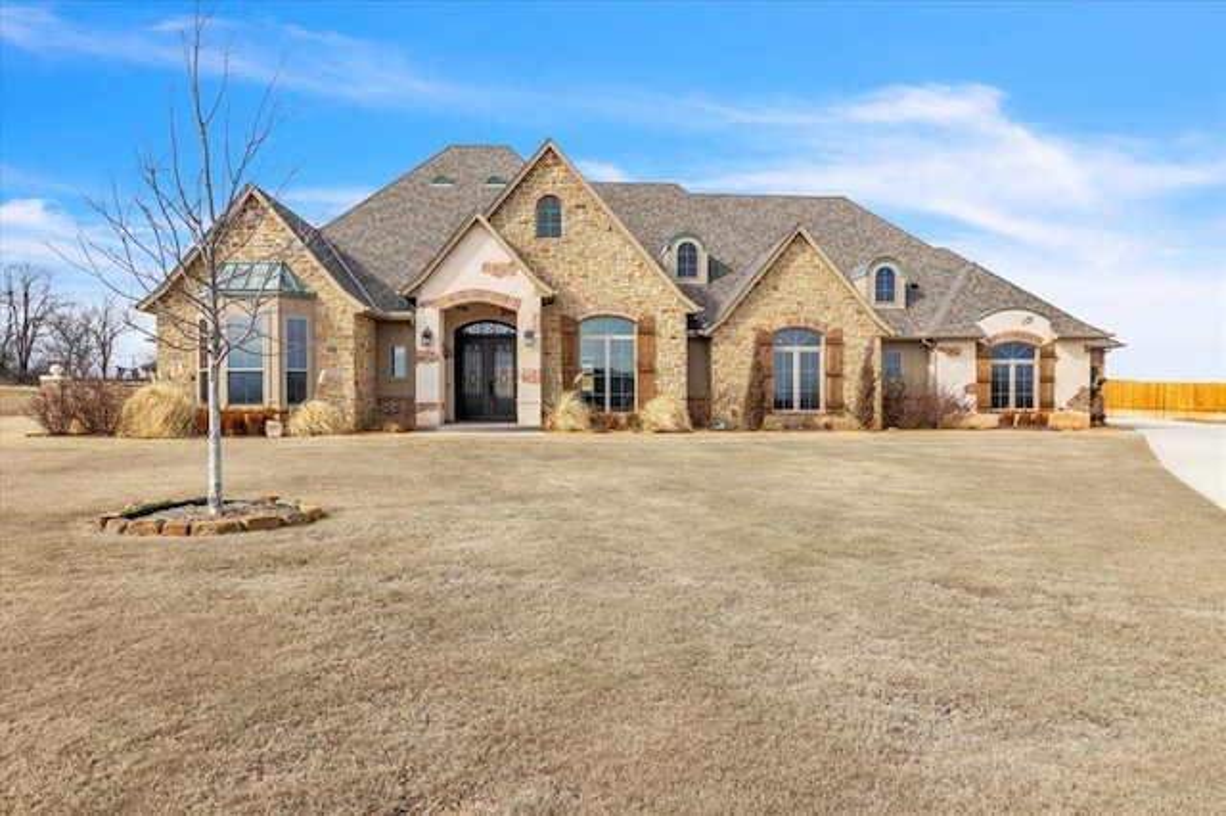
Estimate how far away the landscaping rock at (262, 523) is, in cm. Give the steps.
Edge pixels: (243, 523), (282, 522)
Real size ≈ 41.3 cm
Size in pixels = √((282 − 243)² + (523 − 522)²) = 39 px
Focal length ≈ 790 px
Depth = focal length × real size ÷ size in pixels = 790 × 41.3 ÷ 39 = 836.6 cm
